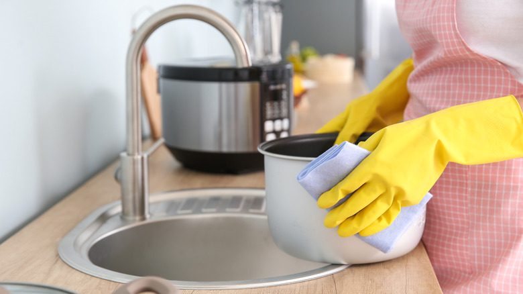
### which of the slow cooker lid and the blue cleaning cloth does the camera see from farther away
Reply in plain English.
Between the slow cooker lid and the blue cleaning cloth, the more distant from the lens is the slow cooker lid.

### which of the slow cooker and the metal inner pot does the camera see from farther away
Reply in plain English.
Between the slow cooker and the metal inner pot, the more distant from the lens is the slow cooker.

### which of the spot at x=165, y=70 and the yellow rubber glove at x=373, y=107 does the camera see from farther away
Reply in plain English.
Between the spot at x=165, y=70 and the yellow rubber glove at x=373, y=107, the more distant from the lens is the spot at x=165, y=70.

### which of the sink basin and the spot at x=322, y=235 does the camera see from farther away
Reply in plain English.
Between the sink basin and the spot at x=322, y=235, the more distant from the lens is the sink basin.

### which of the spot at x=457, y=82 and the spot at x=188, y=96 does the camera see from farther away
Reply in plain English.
Between the spot at x=457, y=82 and the spot at x=188, y=96, the more distant from the lens is the spot at x=188, y=96.

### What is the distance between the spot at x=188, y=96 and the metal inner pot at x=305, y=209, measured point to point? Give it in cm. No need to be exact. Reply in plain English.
The segment joining the spot at x=188, y=96 and the metal inner pot at x=305, y=209 has a length of 50 cm.

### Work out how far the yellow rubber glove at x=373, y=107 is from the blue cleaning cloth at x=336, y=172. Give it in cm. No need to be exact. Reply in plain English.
The 3D distance between the yellow rubber glove at x=373, y=107 and the blue cleaning cloth at x=336, y=172 comes to 31 cm.

